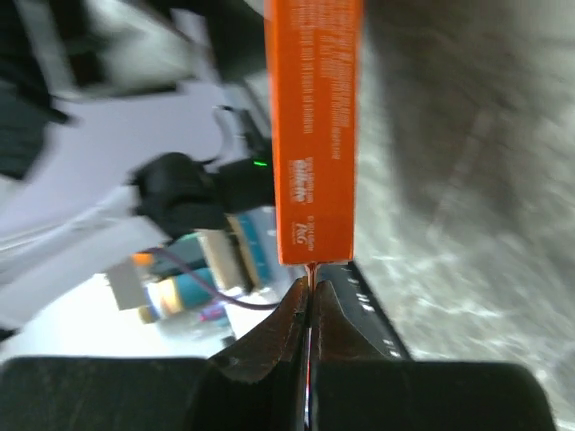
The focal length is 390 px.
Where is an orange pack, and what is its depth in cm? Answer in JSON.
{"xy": [312, 34], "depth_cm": 10.2}
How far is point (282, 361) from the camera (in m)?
0.074
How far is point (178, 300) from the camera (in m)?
2.641
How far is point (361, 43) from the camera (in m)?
0.201
